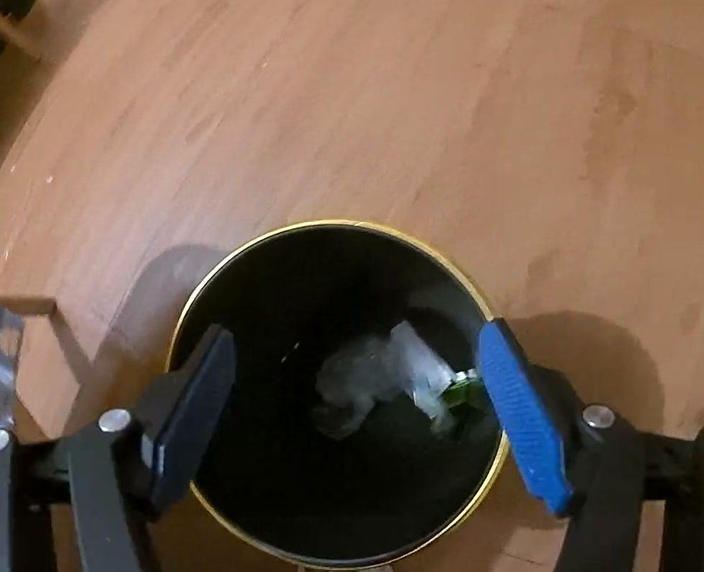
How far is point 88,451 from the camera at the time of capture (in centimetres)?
7.1

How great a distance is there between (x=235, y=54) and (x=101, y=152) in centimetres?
33.2

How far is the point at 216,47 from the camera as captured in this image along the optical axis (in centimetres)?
72.9

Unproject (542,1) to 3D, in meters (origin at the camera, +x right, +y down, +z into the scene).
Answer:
(0.331, -0.474, 0.584)

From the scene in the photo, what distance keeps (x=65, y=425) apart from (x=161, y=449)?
0.745 metres

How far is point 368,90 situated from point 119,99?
543 mm

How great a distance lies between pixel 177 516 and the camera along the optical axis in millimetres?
547

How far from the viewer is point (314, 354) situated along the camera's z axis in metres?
0.487

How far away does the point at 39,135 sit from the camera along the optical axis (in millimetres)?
826

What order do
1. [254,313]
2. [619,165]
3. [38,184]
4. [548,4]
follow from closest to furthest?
[254,313] < [619,165] < [548,4] < [38,184]

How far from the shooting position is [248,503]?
315 mm

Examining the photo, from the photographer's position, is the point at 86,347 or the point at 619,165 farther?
the point at 86,347

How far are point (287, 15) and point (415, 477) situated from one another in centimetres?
77.9

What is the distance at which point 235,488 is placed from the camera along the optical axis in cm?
32.2

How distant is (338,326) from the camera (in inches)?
18.98

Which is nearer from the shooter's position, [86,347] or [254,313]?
[254,313]

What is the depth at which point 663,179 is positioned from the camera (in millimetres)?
479

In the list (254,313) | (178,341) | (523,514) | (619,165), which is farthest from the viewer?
(619,165)

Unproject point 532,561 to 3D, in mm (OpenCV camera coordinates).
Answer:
(211, 343, 426)

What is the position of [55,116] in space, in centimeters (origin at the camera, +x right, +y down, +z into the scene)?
(-72.4, -37.8, 82.7)

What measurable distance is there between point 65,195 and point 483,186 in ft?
2.559

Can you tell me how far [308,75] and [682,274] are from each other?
0.635 metres

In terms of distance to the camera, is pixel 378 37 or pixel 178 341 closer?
pixel 178 341
